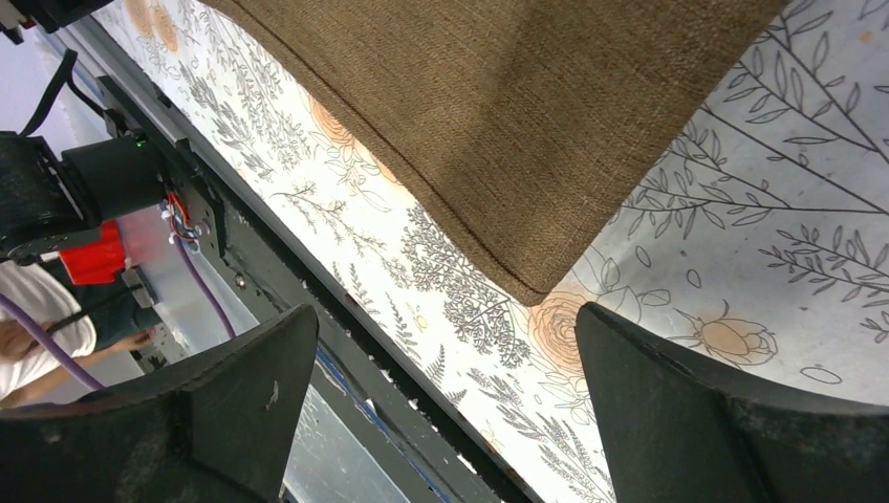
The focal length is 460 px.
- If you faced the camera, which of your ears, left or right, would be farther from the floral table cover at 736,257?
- Right
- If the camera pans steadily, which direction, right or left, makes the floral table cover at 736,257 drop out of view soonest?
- Left
